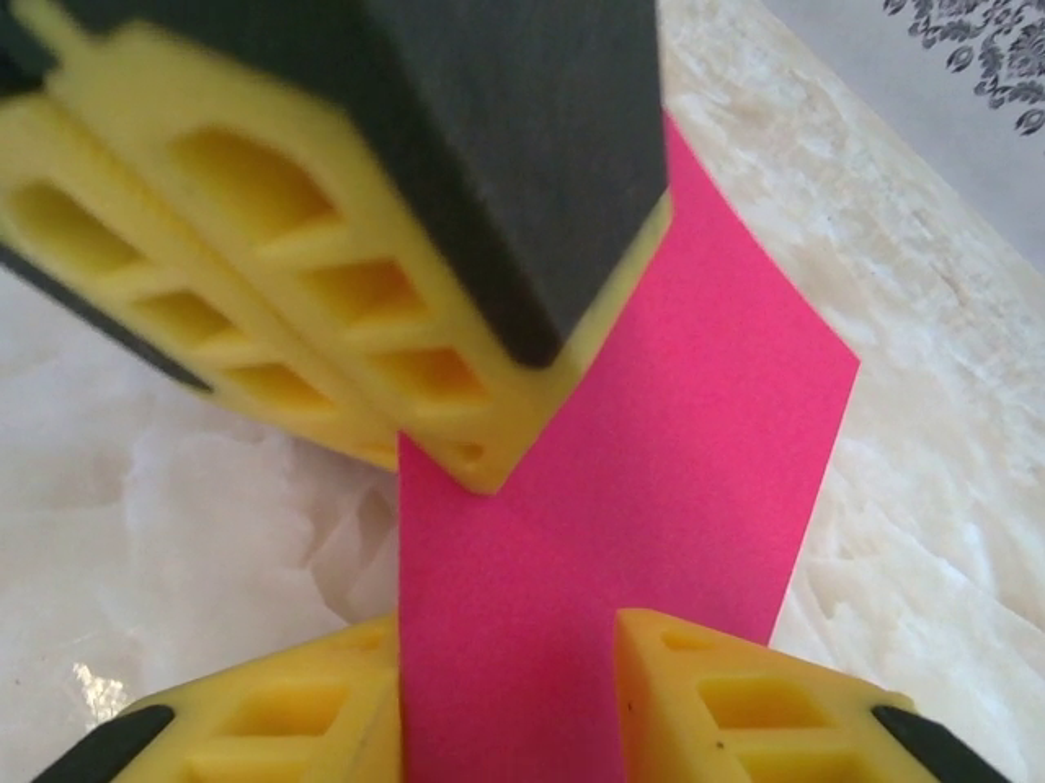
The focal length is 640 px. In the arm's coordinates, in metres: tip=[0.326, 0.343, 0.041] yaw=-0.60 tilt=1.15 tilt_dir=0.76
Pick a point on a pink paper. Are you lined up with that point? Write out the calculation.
Pink paper: at (662, 496)
Going straight down, the gripper lands at: (511, 651)
Offset right in the picture ≈ 0.037 m
Offset up in the picture ≈ 0.038 m
Picture right, in the arm's axes = (cos(yaw), sin(yaw)) = (cos(-0.60), sin(-0.60)) = (0.825, -0.565)
Picture up, in the arm's axes = (-sin(yaw), cos(yaw)) = (0.565, 0.825)
Move = offset right × picture right + offset up × picture up = 0.037 × (0.825, -0.565) + 0.038 × (0.565, 0.825) = (0.052, 0.010) m
Target = tip + move = (0.326, 0.343) + (0.052, 0.010) = (0.378, 0.353) m
Length of the move = √(0.052² + 0.010²) = 0.053 m
Lined up (within 0.02 m)? 0.053 ≥ 0.02, so no
